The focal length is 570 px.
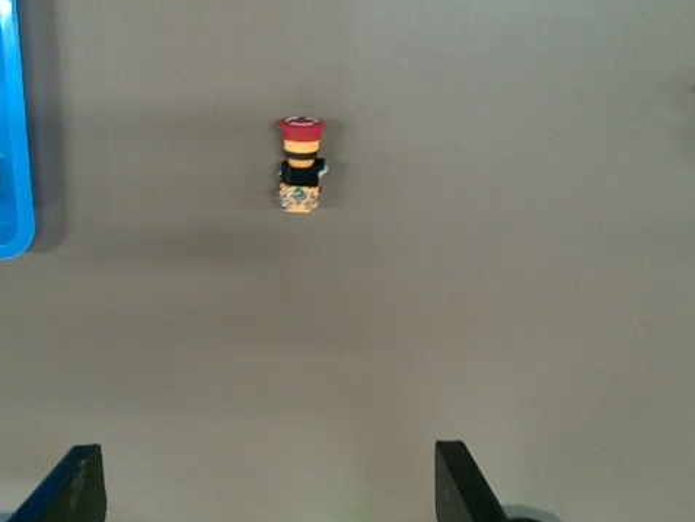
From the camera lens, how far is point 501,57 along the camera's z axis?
1.526ft

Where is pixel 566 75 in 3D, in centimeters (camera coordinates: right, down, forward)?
(17.9, -15.3, 47.1)

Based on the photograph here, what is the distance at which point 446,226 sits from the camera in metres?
0.52

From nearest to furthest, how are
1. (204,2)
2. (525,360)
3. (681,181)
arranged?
(204,2) < (681,181) < (525,360)

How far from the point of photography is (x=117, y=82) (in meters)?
0.47

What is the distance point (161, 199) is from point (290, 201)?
0.12 meters

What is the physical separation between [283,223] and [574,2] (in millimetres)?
300

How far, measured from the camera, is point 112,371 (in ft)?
1.88

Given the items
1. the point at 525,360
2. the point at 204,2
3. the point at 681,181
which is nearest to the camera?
the point at 204,2

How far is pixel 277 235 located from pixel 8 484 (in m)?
0.45

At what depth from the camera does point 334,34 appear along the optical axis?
1.497 feet

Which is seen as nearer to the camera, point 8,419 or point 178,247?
point 178,247

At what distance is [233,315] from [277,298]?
0.158ft

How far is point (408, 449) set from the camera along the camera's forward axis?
610 millimetres

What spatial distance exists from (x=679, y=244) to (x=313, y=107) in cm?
35.0

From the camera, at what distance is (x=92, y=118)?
479 millimetres

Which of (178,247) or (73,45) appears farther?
(178,247)

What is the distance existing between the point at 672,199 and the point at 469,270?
0.18 m

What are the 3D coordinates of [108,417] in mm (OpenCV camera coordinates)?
(-259, 170, 596)

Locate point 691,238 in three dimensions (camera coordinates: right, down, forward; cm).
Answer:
(30.6, -2.1, 52.4)

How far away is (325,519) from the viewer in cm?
64.6

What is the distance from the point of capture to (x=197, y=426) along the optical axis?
1.968 feet
